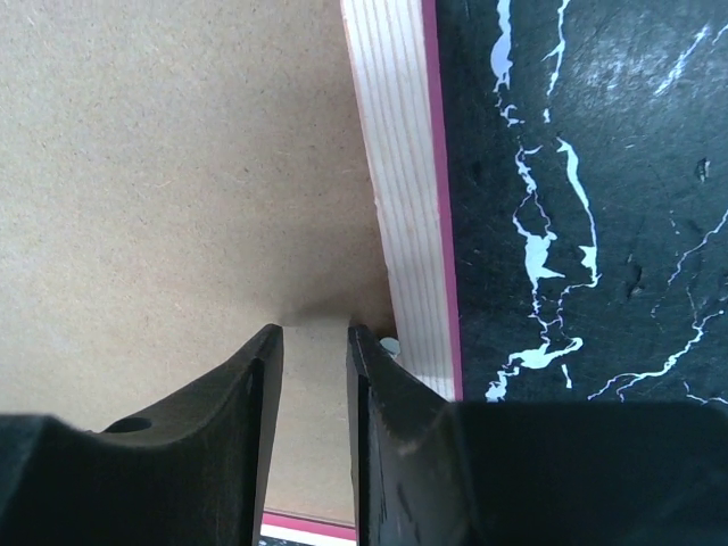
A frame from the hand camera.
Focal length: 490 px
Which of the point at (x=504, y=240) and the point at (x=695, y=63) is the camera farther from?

point at (x=504, y=240)

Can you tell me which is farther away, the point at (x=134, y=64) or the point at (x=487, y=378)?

point at (x=487, y=378)

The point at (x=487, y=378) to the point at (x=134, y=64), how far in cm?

13.9

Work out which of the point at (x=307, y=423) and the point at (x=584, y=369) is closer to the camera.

point at (x=584, y=369)

